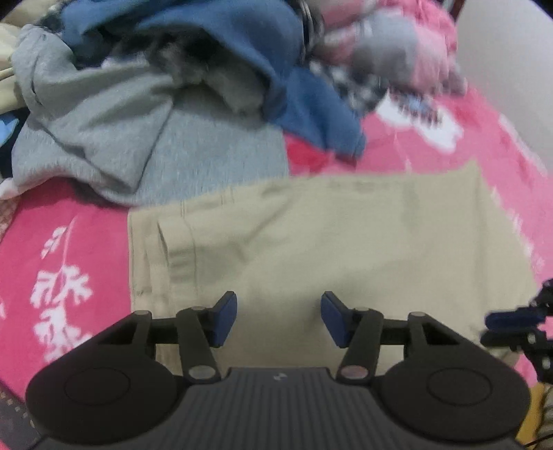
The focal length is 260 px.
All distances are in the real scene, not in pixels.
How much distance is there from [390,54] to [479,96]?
54.3cm

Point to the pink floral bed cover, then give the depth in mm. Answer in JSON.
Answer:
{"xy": [69, 249], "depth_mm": 185}

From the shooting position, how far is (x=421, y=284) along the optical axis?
204 mm

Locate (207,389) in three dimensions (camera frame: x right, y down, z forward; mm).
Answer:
(-17, 37, 53)

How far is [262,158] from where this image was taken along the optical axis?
0.265 meters

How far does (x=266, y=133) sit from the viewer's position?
28.6 centimetres

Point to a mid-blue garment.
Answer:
[276, 69]

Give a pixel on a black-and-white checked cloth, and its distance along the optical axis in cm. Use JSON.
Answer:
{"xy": [352, 87], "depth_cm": 36.7}

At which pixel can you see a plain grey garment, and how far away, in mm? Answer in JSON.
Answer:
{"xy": [114, 138], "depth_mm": 188}

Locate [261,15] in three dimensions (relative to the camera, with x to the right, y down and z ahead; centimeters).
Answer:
(-1.7, -23.0, 19.3)

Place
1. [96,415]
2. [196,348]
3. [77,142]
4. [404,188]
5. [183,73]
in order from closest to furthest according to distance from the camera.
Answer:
[96,415] < [196,348] < [77,142] < [183,73] < [404,188]

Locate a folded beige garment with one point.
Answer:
(328, 242)

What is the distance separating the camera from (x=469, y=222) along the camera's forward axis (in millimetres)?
250

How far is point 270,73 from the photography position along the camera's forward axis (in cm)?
23.1

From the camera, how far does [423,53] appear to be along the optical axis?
1.109ft

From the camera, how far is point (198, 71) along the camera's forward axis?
0.212m

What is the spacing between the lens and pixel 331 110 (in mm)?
302

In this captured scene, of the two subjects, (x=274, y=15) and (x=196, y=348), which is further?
(x=274, y=15)

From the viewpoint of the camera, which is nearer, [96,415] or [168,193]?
[96,415]

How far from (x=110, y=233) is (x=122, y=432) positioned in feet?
0.695

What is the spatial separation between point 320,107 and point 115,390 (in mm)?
349

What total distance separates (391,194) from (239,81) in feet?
0.651
